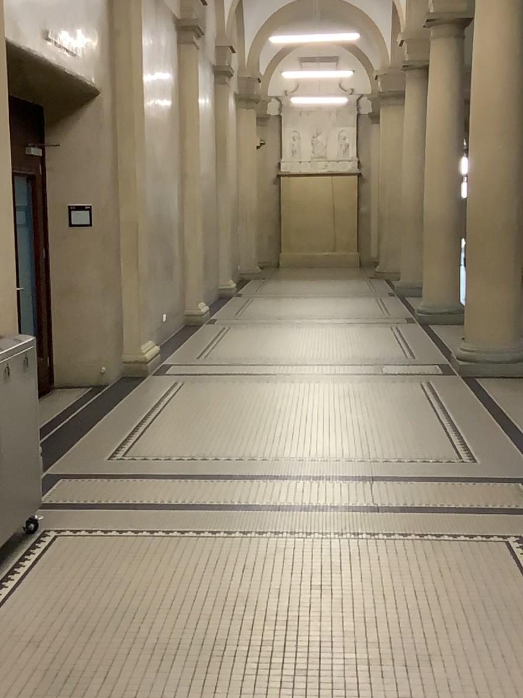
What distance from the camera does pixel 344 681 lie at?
10.9ft

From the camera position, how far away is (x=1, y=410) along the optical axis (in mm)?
4521

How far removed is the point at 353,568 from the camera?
434cm

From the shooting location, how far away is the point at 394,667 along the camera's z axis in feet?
11.2

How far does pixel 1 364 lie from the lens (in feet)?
14.7

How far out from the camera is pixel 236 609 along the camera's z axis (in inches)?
154

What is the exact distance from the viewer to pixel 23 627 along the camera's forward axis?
3.77 metres

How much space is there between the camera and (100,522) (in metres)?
4.99

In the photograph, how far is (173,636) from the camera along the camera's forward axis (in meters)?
3.68
